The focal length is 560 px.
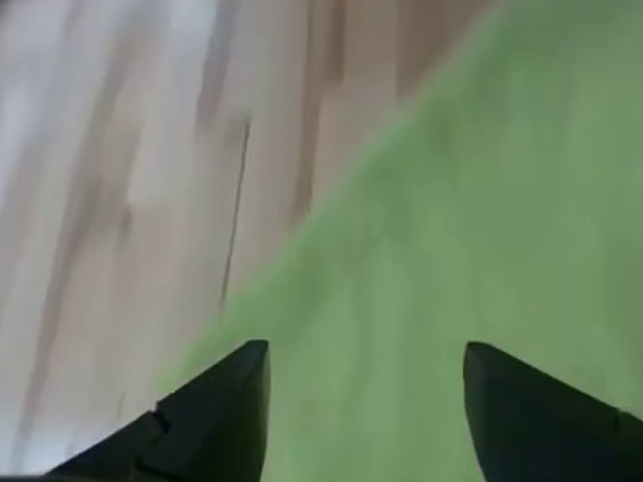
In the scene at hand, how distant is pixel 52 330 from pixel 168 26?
0.711 feet

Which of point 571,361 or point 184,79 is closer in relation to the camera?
point 571,361

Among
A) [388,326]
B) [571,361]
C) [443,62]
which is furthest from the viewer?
[443,62]

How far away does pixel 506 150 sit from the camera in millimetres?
231

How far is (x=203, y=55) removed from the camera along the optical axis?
1.158ft

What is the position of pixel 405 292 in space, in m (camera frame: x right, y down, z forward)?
(0.034, 0.021, 0.223)

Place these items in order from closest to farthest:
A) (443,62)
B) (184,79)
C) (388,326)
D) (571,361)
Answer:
1. (571,361)
2. (388,326)
3. (443,62)
4. (184,79)

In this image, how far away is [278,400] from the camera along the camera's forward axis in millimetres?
227

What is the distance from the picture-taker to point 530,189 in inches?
8.63

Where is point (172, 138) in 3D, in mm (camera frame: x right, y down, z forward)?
(-88, -60, 330)

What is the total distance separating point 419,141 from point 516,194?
52 mm

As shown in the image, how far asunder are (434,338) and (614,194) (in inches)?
3.32

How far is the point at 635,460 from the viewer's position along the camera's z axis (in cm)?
6.1

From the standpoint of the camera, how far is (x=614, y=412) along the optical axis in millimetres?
73

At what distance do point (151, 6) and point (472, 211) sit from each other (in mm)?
304

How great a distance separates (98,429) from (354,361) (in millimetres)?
133

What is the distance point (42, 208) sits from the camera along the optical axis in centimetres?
35.7

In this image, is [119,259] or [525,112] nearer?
[525,112]

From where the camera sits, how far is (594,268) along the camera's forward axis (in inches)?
7.72

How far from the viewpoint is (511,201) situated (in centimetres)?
22.0

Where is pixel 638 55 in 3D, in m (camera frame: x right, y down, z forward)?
(0.126, -0.074, 0.224)

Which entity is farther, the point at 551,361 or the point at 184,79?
the point at 184,79

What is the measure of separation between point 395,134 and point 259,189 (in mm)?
73
